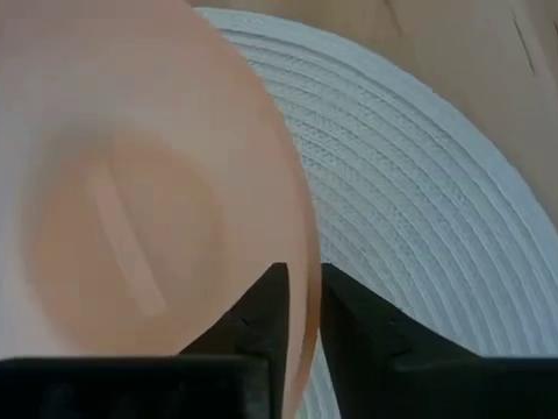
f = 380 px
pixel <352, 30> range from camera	6.0 inches
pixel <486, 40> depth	5.7 inches
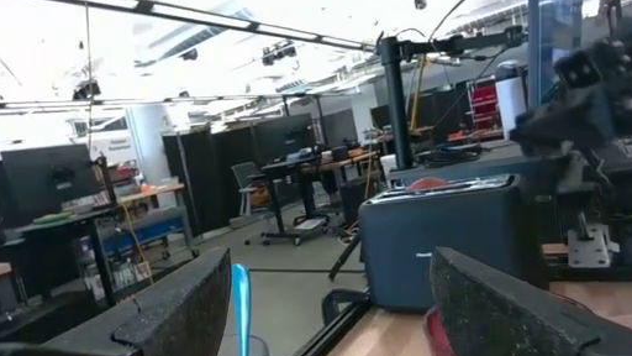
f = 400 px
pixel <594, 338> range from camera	2.4 inches
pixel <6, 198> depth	101.0 inches
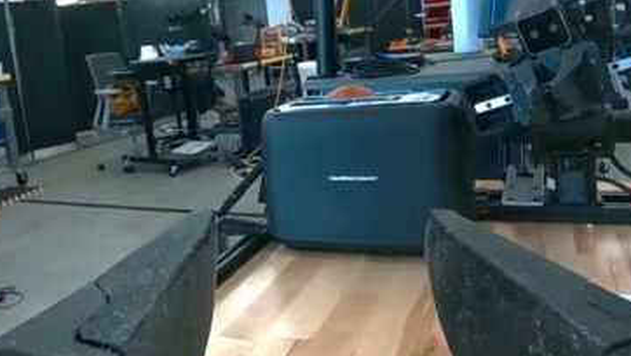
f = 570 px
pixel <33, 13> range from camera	192.2 inches
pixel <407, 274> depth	24.3 inches
